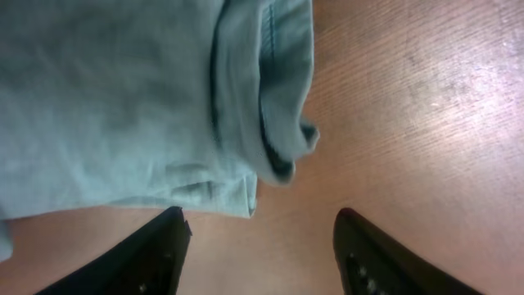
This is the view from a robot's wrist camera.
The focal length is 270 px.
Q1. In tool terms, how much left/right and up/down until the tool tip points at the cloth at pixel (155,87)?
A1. left: 5.2 cm / up: 4.3 cm

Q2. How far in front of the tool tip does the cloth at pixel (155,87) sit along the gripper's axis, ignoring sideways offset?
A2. 6.2 cm

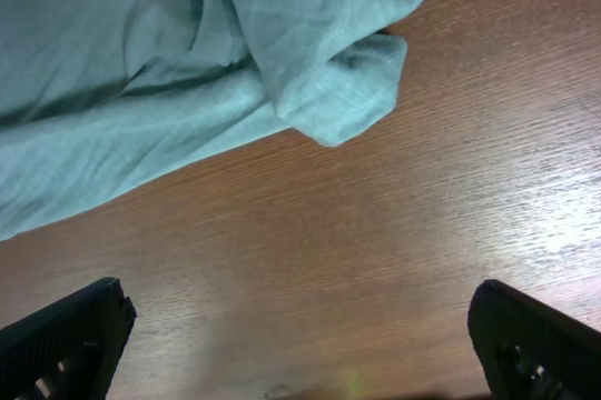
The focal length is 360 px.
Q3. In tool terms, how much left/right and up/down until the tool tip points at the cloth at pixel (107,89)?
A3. left: 12.1 cm / up: 4.0 cm

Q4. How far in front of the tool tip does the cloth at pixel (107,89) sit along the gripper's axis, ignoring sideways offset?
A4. 16.2 cm

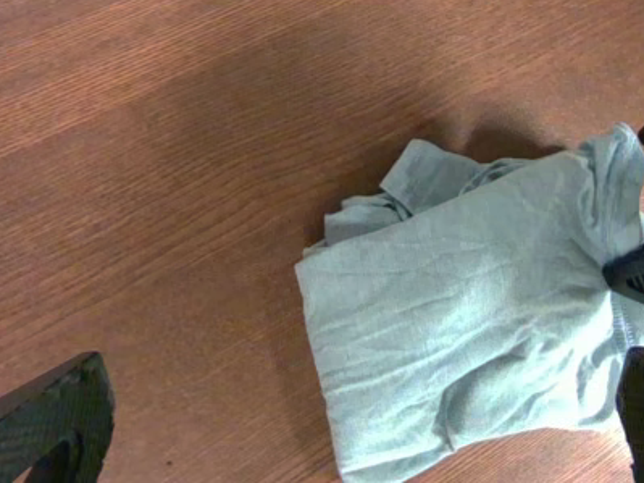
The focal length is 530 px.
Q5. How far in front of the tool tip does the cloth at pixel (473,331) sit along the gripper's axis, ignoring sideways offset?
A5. 15.7 cm

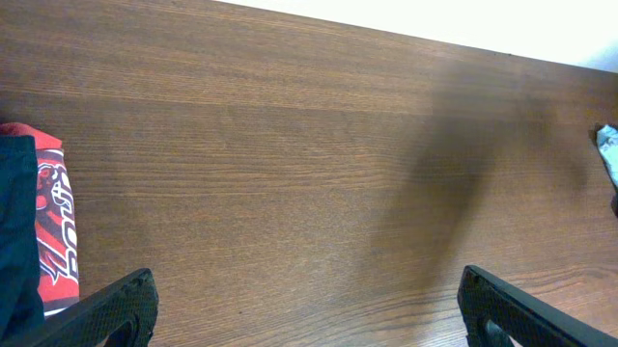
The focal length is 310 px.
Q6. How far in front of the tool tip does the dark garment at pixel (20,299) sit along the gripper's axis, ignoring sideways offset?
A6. 6.4 cm

